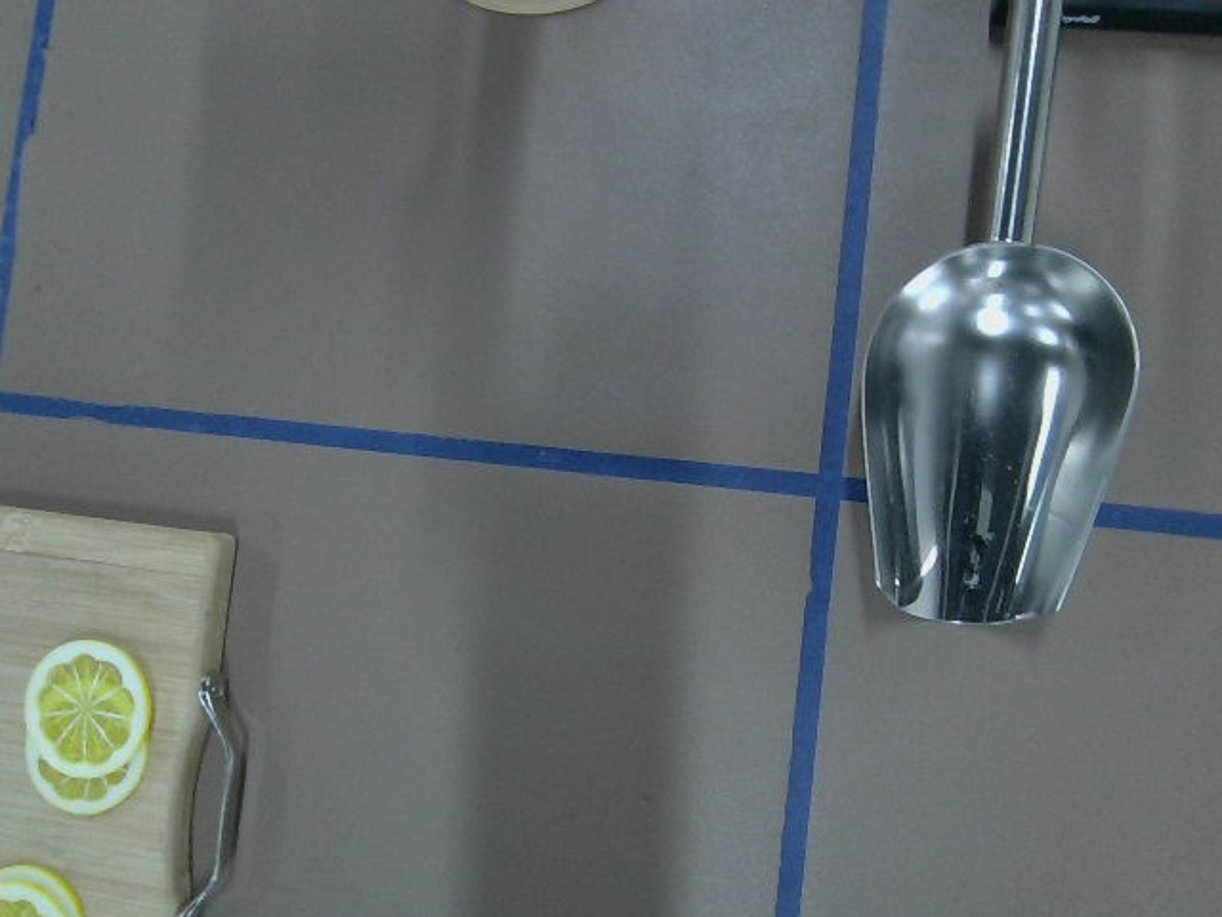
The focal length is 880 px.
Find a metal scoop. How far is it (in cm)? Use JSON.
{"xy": [999, 386], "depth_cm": 32.3}
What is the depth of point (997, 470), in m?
0.328
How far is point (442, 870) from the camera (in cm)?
38.2
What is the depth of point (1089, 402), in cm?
32.0
